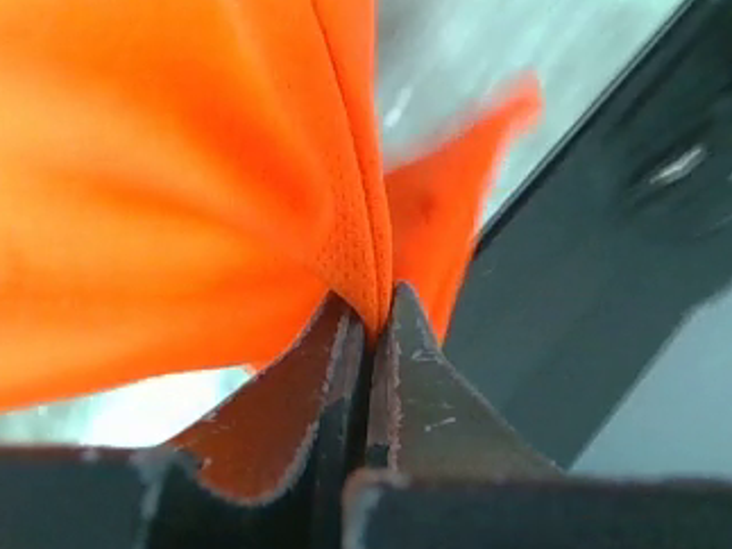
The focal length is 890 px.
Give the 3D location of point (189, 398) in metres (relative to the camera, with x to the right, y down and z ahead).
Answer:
(-0.079, 0.055, 0.412)

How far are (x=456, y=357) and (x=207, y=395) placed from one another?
12.3cm

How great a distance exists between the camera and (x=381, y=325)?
4.83 inches

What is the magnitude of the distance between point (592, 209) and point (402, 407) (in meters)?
0.390

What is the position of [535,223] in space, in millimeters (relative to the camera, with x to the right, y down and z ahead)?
(88, -27, 454)

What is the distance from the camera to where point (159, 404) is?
40.9 centimetres

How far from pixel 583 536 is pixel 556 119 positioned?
17.27 inches

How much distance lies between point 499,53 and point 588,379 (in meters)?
0.177

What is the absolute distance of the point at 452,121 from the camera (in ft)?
1.431

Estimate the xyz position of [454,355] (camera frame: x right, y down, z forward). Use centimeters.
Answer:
(4.5, 4.0, 44.7)

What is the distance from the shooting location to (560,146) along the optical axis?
0.459 meters

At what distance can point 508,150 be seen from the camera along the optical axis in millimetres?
447

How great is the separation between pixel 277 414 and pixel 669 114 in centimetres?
42.0

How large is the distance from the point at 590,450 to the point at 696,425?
0.068 m

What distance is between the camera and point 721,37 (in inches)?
17.98

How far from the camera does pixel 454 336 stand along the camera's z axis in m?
0.446

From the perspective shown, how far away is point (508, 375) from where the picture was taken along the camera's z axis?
456mm

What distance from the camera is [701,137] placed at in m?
0.466
